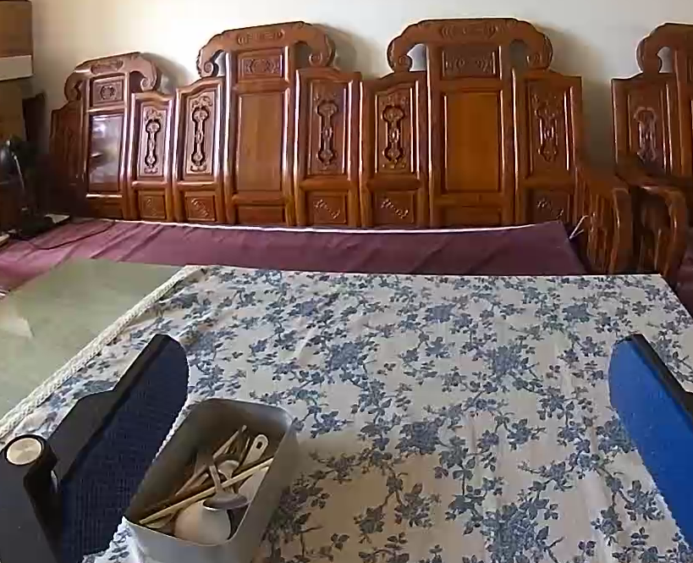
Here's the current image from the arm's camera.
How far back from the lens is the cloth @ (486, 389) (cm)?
66.1 centimeters
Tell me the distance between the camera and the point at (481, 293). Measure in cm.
92.2 centimeters
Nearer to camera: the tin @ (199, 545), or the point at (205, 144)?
the tin @ (199, 545)
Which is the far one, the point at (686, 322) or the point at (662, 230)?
the point at (662, 230)
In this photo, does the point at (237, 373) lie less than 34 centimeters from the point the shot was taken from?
no
